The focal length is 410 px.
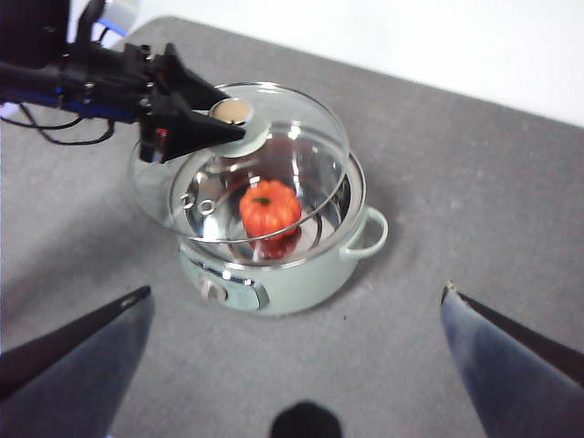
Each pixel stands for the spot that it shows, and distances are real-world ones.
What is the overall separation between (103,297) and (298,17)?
65.6 cm

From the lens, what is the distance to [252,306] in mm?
472

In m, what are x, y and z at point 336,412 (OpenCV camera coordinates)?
(0.041, 0.220, 0.464)

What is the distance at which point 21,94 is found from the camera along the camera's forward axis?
0.35 meters

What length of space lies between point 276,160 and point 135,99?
9.10 inches

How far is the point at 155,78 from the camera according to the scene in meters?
0.39

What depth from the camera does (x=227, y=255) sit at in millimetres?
440

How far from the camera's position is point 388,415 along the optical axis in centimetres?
46.1

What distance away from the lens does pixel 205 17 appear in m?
0.98

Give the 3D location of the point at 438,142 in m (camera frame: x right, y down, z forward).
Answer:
(0.244, -0.131, 0.723)

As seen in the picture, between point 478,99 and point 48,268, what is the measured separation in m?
0.79

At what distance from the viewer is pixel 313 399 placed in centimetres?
47.3

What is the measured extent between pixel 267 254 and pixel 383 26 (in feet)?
1.67

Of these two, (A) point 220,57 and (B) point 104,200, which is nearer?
(B) point 104,200

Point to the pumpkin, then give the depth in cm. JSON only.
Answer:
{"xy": [271, 207], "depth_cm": 51.3}

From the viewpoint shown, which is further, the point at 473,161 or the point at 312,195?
the point at 473,161

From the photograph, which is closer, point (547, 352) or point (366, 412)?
point (547, 352)

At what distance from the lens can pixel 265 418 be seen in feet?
1.52
